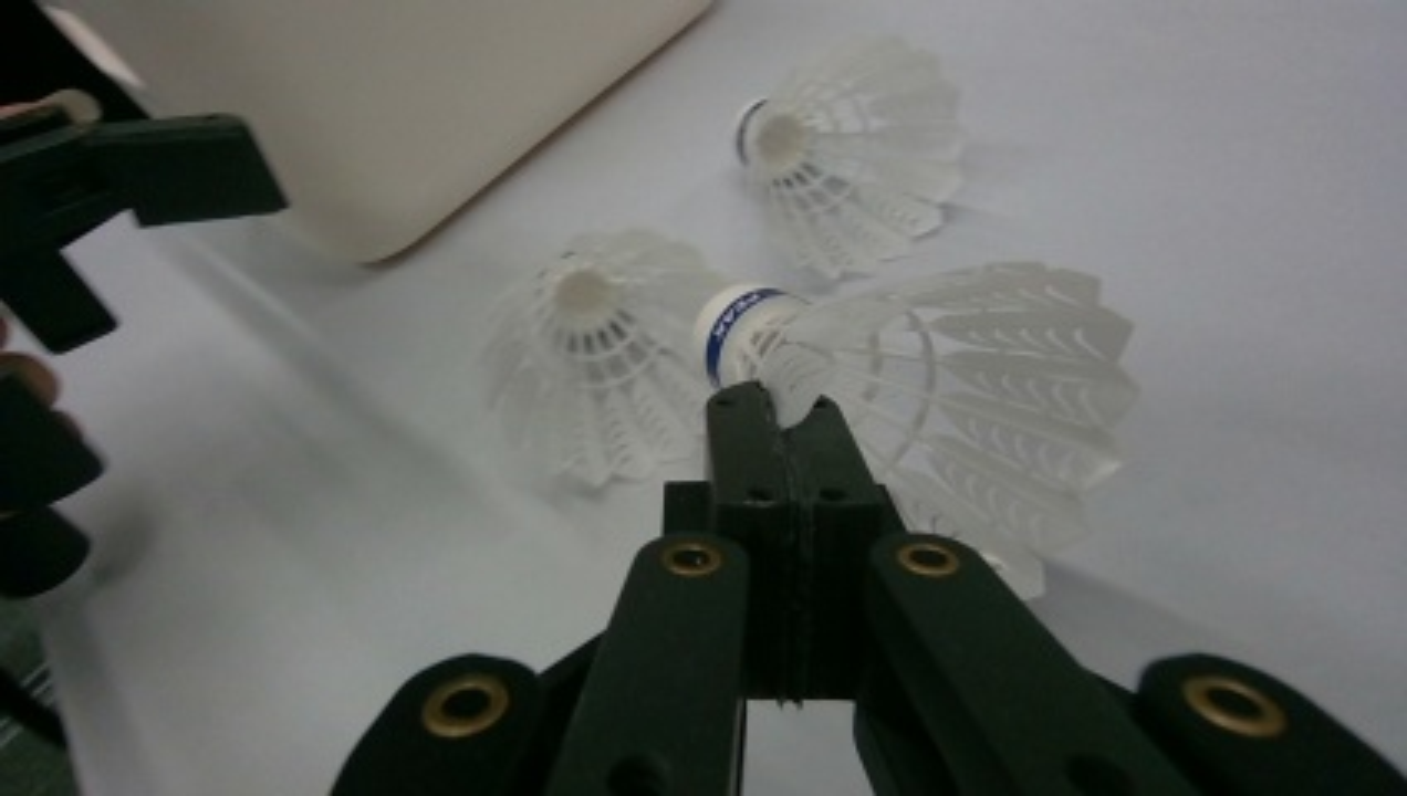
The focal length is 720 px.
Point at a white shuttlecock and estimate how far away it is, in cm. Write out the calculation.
Pixel: (851, 137)
Edges: (766, 204), (953, 111)
Span in pixels = sqrt((953 - 766)**2 + (204 - 111)**2) = 209 px
True span ~ 6.4 cm
Distance from the camera = focal length * true span / span in pixels = 720 * 6.4 / 209 = 22.0 cm
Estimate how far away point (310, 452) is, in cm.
23.5
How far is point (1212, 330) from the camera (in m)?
0.164
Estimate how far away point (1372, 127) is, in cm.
18.7
